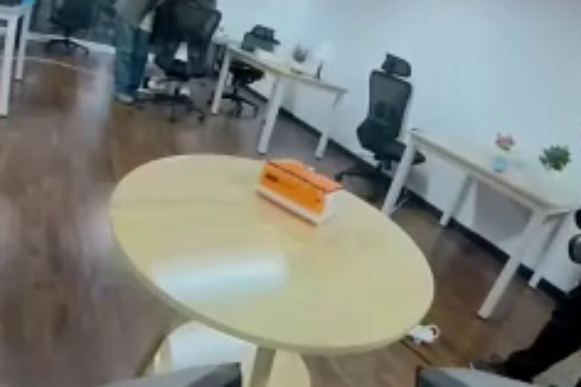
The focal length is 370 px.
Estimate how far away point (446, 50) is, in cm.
318.3
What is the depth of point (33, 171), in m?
1.705
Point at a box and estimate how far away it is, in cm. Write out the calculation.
Position in the image: (296, 188)
Endpoints: (261, 168), (326, 204)
Size in pixels = √((326 - 261)² + (204 - 168)²) = 74 px
Physical size ≈ 14.9 cm
Distance from the camera = focal length · physical size / size in pixels = 370 · 14.9 / 74 = 74.5 cm
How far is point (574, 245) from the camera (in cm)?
26.5
